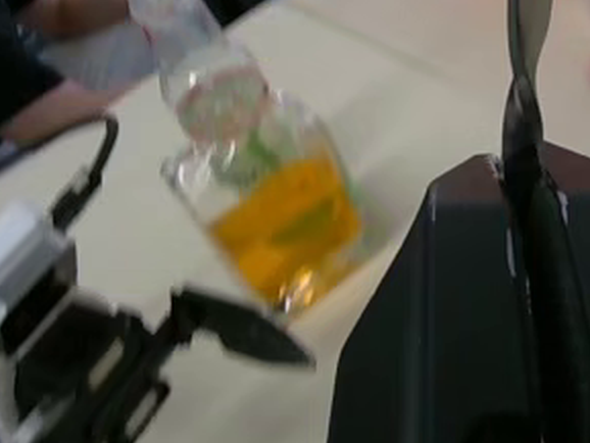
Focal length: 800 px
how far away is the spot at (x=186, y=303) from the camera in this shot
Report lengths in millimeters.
Approx. 420 millimeters
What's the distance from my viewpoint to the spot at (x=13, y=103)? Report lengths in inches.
Approx. 40.8 inches
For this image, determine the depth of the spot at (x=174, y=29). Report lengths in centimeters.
Approx. 47.5 centimeters
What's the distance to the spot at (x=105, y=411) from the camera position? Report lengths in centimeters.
Approx. 35.1 centimeters
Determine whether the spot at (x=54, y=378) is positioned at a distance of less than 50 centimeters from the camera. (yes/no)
Yes
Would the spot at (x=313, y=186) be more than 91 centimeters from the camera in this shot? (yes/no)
No
